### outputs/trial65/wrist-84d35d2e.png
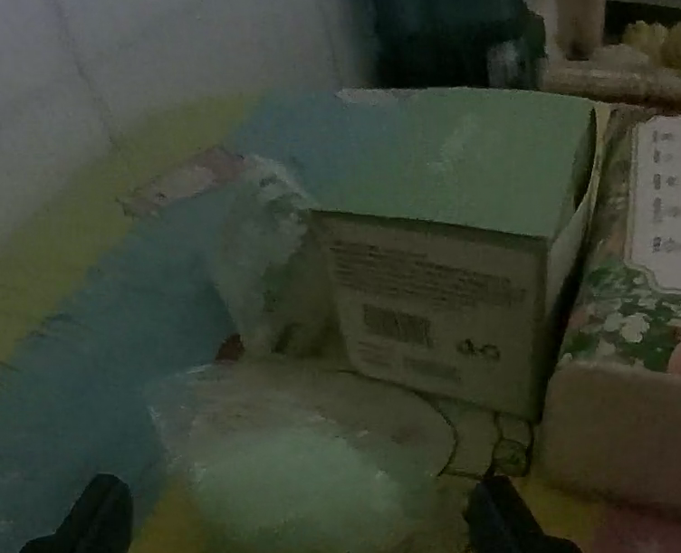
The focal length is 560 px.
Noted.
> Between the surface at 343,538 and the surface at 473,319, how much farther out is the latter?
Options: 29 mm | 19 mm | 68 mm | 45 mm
29 mm
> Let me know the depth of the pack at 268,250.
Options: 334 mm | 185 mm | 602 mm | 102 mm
185 mm
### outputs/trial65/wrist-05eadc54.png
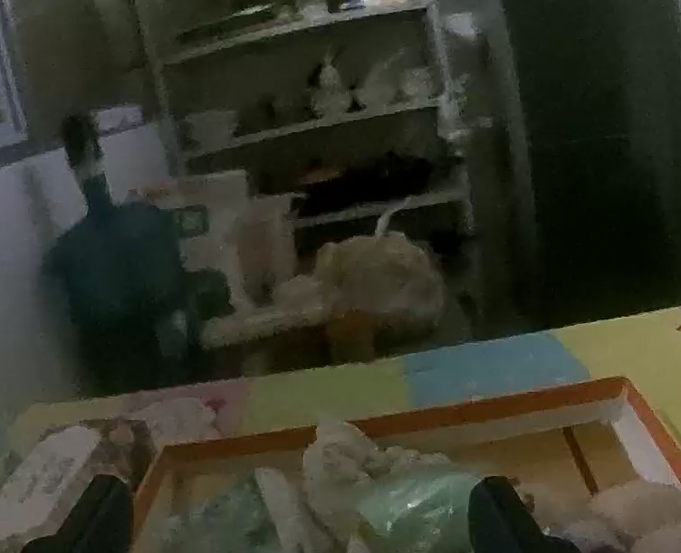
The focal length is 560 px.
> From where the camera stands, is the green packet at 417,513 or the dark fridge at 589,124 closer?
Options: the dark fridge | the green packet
the green packet
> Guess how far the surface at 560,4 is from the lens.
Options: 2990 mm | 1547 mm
1547 mm
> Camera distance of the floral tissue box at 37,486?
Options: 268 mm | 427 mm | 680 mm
268 mm
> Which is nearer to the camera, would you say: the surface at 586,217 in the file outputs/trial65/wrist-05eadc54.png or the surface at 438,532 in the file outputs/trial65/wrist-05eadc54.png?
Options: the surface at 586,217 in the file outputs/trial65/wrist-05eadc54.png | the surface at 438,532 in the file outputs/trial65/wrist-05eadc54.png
the surface at 438,532 in the file outputs/trial65/wrist-05eadc54.png
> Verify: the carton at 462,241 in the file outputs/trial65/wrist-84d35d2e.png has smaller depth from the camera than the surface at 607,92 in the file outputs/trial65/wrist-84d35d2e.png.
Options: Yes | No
Yes
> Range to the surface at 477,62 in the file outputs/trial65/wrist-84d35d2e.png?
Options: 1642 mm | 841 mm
841 mm
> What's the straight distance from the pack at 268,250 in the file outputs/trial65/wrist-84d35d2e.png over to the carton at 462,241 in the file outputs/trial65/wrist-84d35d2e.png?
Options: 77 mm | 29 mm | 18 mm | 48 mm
77 mm
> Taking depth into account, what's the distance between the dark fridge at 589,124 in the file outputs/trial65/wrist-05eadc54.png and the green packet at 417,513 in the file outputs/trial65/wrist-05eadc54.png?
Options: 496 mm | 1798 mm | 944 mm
1798 mm
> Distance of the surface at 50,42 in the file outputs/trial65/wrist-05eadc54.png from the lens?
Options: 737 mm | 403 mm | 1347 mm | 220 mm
1347 mm
